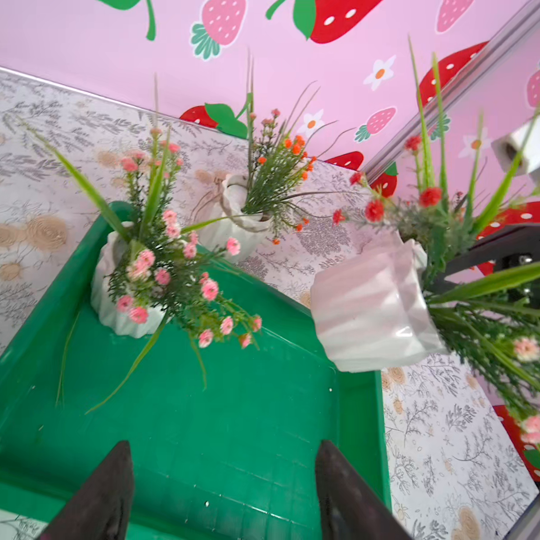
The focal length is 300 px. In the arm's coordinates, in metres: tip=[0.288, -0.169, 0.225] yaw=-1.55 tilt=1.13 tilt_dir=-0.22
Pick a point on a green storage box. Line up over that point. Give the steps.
Green storage box: at (225, 443)
Going straight down, the gripper lands at: (114, 482)
Error right in the picture: about 0.101 m
Error up in the picture: about 0.033 m
Picture right, in the arm's axes = (cos(yaw), sin(yaw)) = (cos(-1.55), sin(-1.55)) = (0.021, -1.000)
Picture up, in the arm's axes = (-sin(yaw), cos(yaw)) = (1.000, 0.021)
Move = error right * picture right + error up * picture up = 0.101 * (0.021, -1.000) + 0.033 * (1.000, 0.021) = (0.035, -0.100) m
Target = tip + move = (0.288, -0.169) + (0.035, -0.100) = (0.323, -0.269) m
Distance to move = sqrt(0.035^2 + (-0.100)^2) = 0.106 m
Lined up already (within 0.02 m)? 0.106 >= 0.02, so no
